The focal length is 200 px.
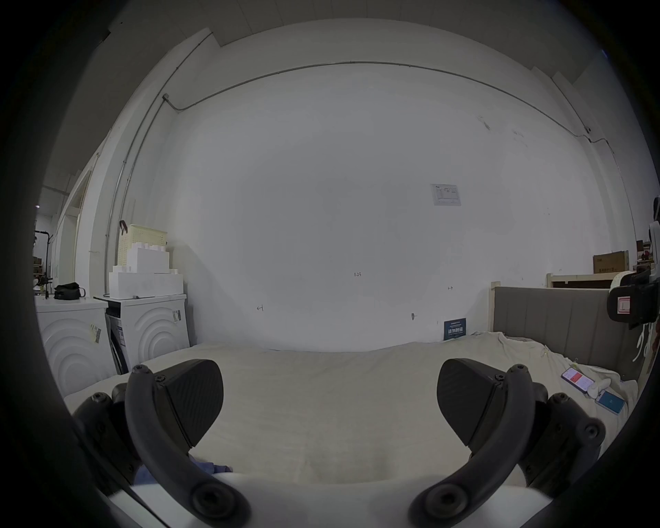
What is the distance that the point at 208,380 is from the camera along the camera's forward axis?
6.7 cm

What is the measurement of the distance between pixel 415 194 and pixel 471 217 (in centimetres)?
45.1

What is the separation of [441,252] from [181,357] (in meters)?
1.689

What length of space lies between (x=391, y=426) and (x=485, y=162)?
1869 millimetres

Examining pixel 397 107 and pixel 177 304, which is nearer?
pixel 177 304

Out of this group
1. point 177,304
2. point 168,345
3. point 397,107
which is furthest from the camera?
point 397,107

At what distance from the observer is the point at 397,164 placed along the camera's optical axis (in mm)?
1206

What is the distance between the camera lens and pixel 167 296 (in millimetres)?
992

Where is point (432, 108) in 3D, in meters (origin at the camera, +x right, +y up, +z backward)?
(0.918, 1.403, -1.215)

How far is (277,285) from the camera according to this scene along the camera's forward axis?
121.9 centimetres

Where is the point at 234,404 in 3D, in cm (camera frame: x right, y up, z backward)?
(-33.1, -48.4, -50.7)

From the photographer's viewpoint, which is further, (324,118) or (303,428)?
(324,118)

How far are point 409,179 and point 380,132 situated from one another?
1.495 ft

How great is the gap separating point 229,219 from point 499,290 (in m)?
1.926

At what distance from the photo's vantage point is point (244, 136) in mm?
1354

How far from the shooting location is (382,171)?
1212mm

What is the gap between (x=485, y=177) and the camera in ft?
3.690

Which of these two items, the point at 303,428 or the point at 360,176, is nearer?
the point at 303,428

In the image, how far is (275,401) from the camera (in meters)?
0.559

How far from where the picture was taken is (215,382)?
0.072m

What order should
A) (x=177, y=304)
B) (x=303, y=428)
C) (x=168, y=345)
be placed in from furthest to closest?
(x=177, y=304), (x=168, y=345), (x=303, y=428)

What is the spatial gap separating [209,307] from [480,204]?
2165 millimetres

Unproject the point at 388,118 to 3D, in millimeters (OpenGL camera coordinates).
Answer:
(470, 1178, -1241)
